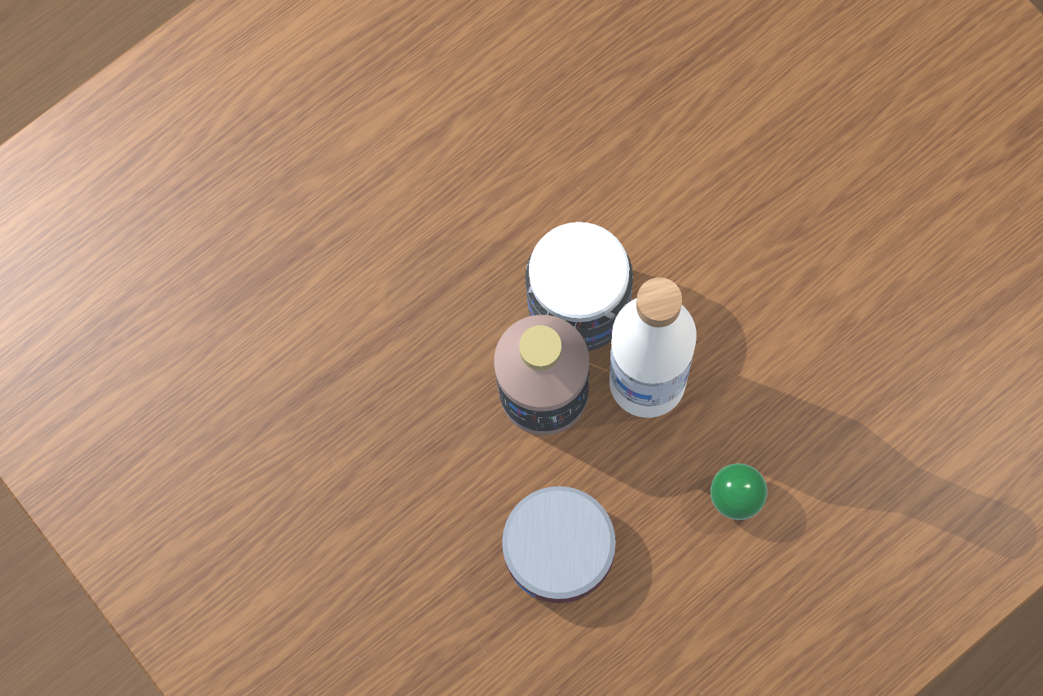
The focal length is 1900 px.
Q1. Looking at this photo, what's the depth of the can located at column 559, row 544?
A1. 142cm

Q2. Estimate the real-world distance between the surface at column 614, row 272 and the can located at column 559, row 544.
A2. 21cm

Q3. How far is the surface at column 259, row 534 from where the picture was taken?
A3. 146cm

Q4. Determine the distance from the jar located at column 580, row 279 to the bottle located at column 652, row 350.
A4. 11cm

Q5. Camera distance of the surface at column 571, row 579?
A5. 141cm

Q6. Estimate the distance between the camera and the bottle located at column 652, row 350.
A6. 132cm

